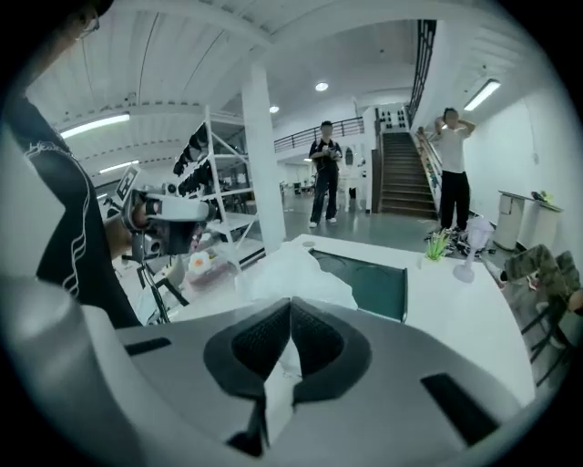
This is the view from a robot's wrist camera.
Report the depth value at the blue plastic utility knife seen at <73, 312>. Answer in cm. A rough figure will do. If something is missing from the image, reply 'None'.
None

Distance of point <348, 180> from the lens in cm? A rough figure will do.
271 cm

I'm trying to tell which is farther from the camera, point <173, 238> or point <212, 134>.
point <212, 134>

